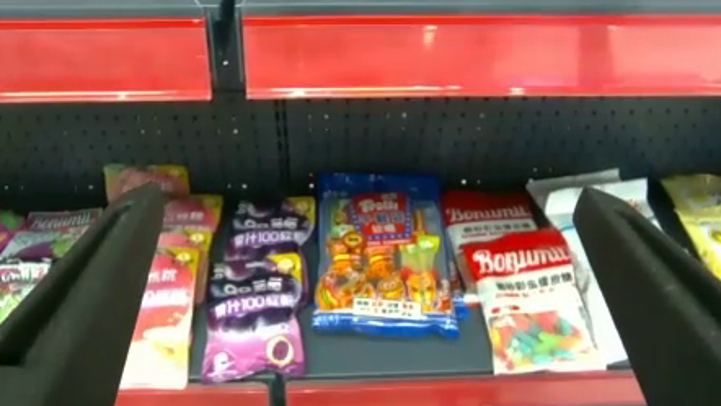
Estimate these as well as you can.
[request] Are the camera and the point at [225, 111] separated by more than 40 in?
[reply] no
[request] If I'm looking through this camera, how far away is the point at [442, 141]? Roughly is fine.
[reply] The depth is 71 cm.
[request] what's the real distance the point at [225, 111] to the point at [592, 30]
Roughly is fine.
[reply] Estimated: 48 cm.
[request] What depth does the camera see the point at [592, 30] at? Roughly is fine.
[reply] Estimated at 28 cm.
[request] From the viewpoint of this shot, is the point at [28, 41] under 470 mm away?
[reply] yes
